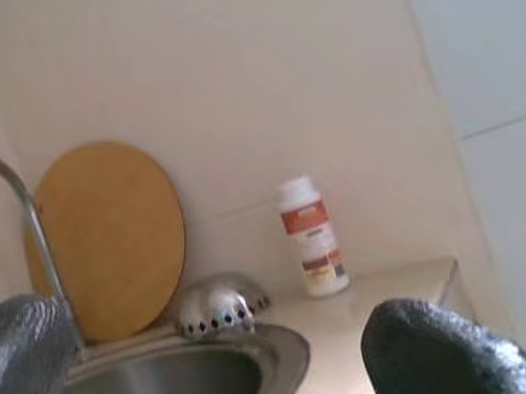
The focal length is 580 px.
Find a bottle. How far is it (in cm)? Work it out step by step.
Pixel: (301, 207)
Opposite edges: (292, 179), (330, 293)
Span in the image = sqrt((330 - 292)**2 + (293 - 179)**2) = 120 px
True span ~ 13.3 cm
Depth = focal length * true span / span in the image = 580 * 13.3 / 120 = 64.3 cm
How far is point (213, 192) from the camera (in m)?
0.77
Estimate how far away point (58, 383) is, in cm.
9.7
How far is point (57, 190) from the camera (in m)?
0.88
